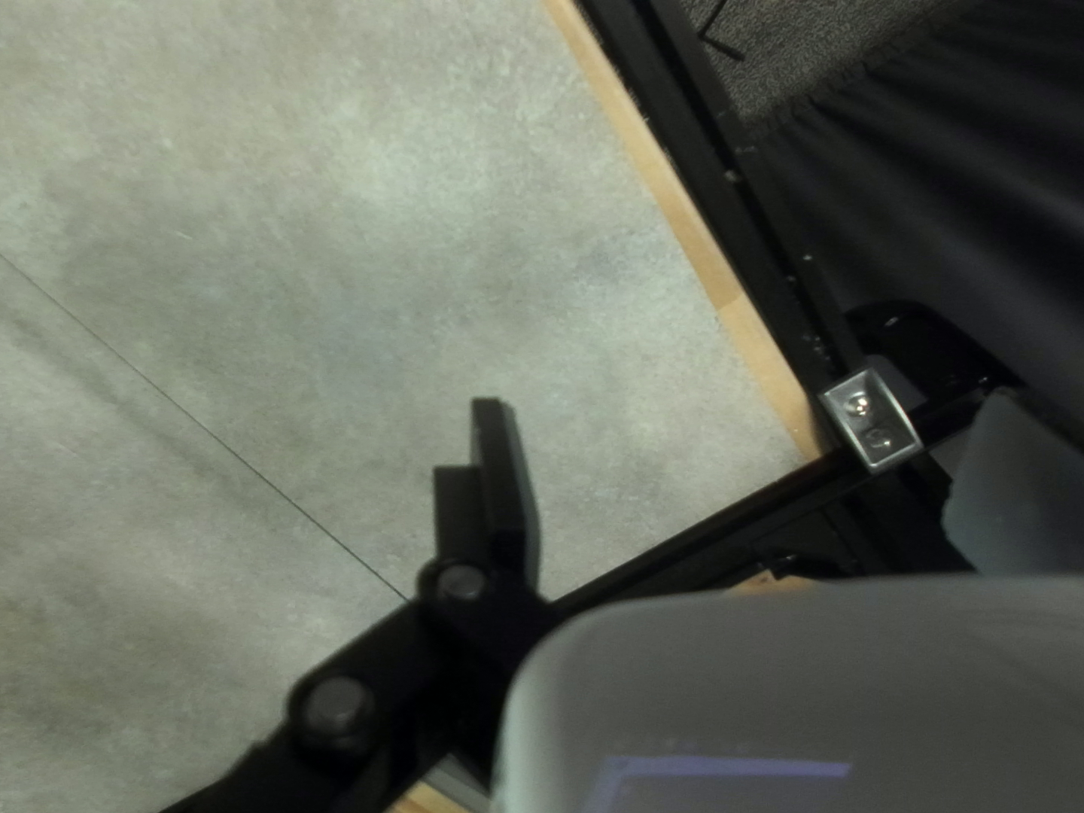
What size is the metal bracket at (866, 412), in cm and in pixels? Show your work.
Real span ~ 3.4 cm
Opposite edges: (844, 378), (899, 462)
Span in pixels = sqrt((899 - 844)**2 + (462 - 378)**2) = 100 px
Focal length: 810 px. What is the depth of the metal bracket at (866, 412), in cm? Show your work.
Distance from the camera = focal length * real span / span in pixels = 810 * 3.4 / 100 = 27.5 cm
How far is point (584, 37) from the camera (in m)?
0.215
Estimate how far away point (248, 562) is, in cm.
31.7
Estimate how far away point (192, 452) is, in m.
0.285
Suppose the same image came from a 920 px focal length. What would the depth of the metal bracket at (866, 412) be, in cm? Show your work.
Distance from the camera = focal length * real span / span in pixels = 920 * 3.4 / 100 = 31.3 cm
